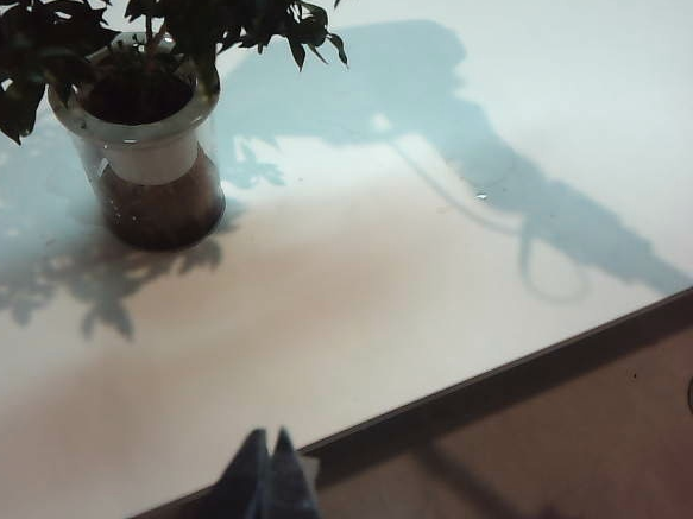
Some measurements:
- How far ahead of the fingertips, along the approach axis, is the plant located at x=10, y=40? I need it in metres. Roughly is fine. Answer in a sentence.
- The forward offset of the plant located at x=10, y=40 from the gripper's fingertips along the gripper's pointing direction is 0.19 m.
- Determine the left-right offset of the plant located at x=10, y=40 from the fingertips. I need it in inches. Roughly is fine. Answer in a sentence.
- The lateral shift required before the jaws line up with the plant located at x=10, y=40 is 5 in left.
